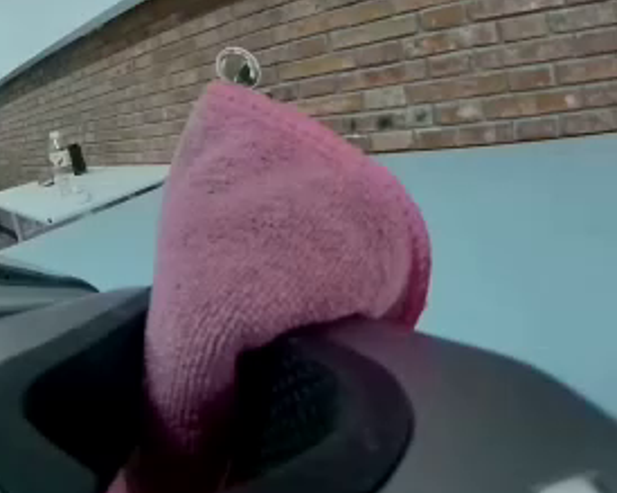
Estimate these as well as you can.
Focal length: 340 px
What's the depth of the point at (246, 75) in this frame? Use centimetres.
80.0

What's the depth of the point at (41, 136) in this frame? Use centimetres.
159.3

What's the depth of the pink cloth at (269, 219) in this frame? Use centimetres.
9.1

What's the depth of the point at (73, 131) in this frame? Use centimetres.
142.7

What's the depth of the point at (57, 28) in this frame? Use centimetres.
100.6

